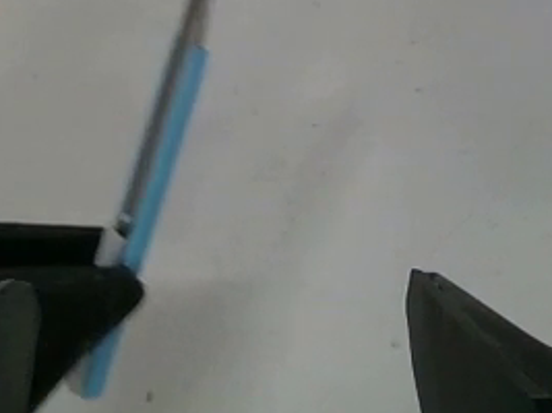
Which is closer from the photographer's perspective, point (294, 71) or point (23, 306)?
point (23, 306)

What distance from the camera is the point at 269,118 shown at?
0.33 meters

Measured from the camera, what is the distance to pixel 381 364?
29.8 centimetres

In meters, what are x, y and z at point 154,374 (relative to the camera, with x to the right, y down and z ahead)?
(-0.055, 0.075, 0.366)

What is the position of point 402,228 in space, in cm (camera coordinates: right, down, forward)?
(4.4, 0.8, 29.2)

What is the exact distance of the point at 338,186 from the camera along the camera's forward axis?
308 mm

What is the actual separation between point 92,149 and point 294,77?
0.12 meters

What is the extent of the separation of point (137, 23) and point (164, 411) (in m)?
0.17

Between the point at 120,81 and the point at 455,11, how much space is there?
166 mm

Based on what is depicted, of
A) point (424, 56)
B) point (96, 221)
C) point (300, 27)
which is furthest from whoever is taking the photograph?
point (96, 221)

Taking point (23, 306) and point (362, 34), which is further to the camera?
point (362, 34)

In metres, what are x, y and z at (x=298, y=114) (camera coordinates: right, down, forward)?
(0.009, -0.036, 0.318)

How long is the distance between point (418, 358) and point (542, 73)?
5.87 inches

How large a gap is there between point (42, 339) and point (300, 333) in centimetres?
11.5

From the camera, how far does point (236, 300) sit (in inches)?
13.28

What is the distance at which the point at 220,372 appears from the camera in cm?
34.3

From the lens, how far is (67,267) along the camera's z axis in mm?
240

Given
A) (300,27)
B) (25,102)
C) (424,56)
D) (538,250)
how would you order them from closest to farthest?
(538,250) → (424,56) → (300,27) → (25,102)

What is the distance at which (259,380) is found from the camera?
1.086 ft

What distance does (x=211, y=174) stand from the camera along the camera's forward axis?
0.34 metres

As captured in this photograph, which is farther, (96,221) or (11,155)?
(11,155)

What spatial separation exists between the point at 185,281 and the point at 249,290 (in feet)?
0.12

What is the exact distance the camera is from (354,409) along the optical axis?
0.30m
